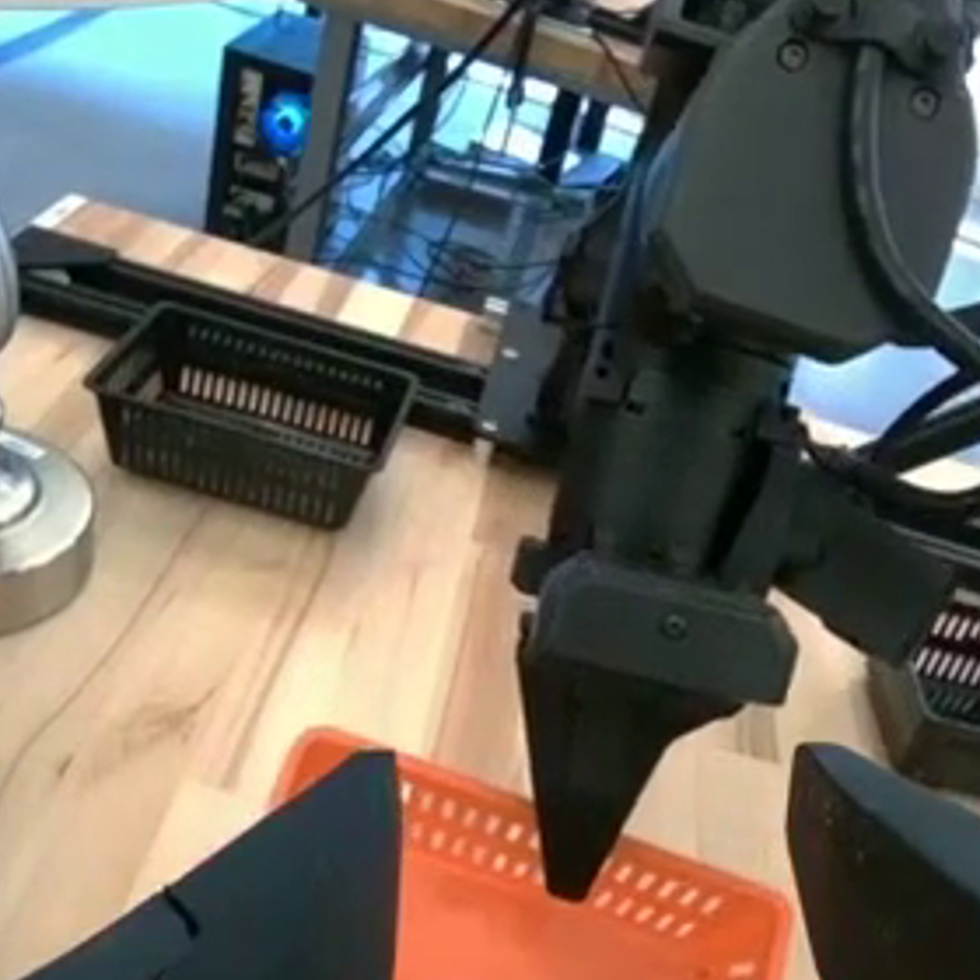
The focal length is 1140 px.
### Would the black basket at 264,435 be too wide to fit between fingers spread 30 centimeters apart? True or false?
False.

### Holding the camera still, in which sideways direction must the black basket at 264,435 be moved to be centred in the image?
Right.

